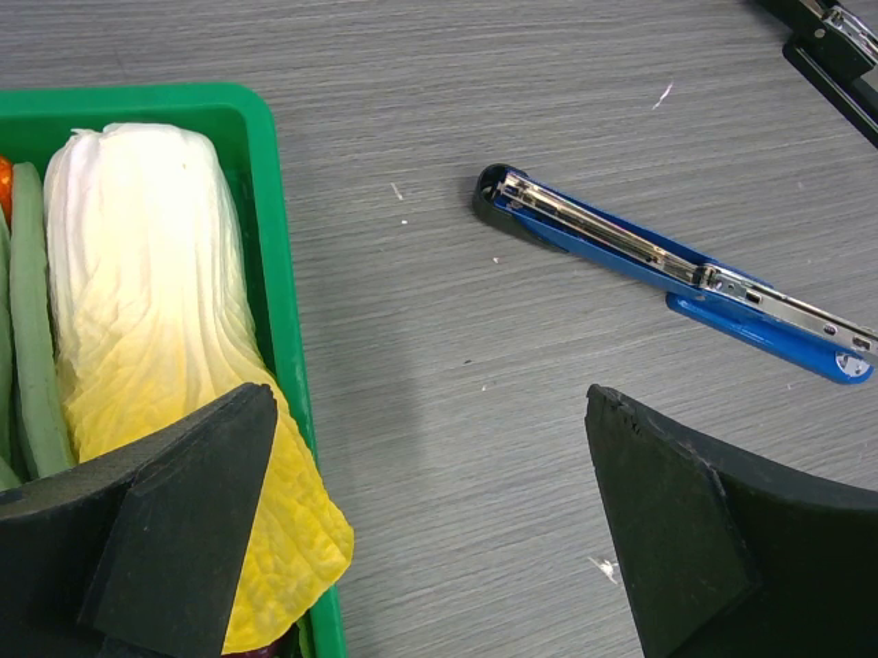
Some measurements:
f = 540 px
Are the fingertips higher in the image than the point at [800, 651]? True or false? True.
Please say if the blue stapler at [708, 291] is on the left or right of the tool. The answer is right.
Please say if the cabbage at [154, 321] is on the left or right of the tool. The answer is left.
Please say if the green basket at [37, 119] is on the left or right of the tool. The answer is left.
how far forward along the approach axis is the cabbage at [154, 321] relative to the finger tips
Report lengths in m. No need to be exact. About 0.05 metres along the axis.
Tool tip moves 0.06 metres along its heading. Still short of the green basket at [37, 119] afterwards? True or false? true
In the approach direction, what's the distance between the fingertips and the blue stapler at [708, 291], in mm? 131 millimetres.
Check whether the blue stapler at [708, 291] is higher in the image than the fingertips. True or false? True.
